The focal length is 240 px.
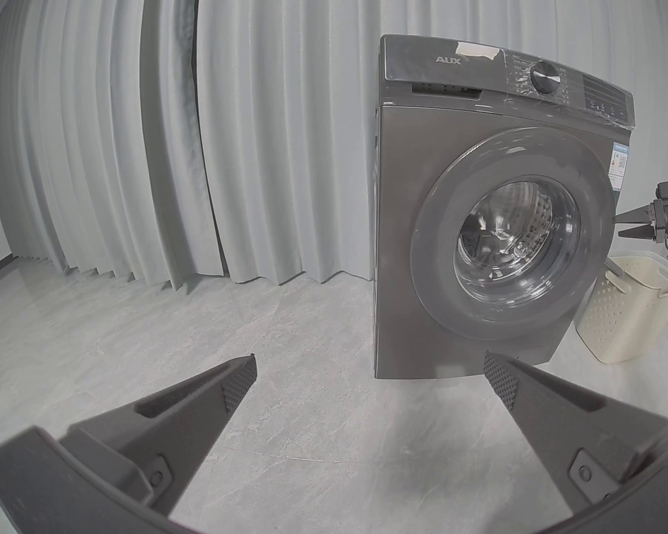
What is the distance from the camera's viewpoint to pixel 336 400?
2.175 feet

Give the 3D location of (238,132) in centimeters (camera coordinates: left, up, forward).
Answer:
(39.9, 52.6, 86.2)

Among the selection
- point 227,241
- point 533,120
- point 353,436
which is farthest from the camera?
point 227,241

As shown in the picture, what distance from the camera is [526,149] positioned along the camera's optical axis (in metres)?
0.33

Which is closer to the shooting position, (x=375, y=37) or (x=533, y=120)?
(x=533, y=120)

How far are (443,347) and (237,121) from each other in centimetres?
106.0

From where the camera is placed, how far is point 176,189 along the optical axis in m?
0.97

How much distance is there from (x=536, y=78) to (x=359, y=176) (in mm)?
702

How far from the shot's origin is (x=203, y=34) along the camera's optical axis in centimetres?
61.9

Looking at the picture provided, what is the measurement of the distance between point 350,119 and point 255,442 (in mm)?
1065

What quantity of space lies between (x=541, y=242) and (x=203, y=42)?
1.32 meters

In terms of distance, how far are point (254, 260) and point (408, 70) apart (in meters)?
1.05

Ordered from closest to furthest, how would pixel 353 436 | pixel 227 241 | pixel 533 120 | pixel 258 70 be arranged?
pixel 533 120 < pixel 353 436 < pixel 258 70 < pixel 227 241

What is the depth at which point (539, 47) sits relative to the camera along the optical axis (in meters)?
0.52

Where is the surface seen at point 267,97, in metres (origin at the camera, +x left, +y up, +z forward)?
(0.271, 0.634, 0.787)

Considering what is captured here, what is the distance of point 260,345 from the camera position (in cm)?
86.0

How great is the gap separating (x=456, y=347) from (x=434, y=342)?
0.07 m

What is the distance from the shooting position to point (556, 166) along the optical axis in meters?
0.33

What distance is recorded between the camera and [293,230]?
3.617 ft

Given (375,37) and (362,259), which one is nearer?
(375,37)

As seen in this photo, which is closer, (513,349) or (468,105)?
(468,105)

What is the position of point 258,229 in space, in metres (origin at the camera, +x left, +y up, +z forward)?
(0.335, 0.159, 1.058)

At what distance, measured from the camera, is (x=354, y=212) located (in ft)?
3.27
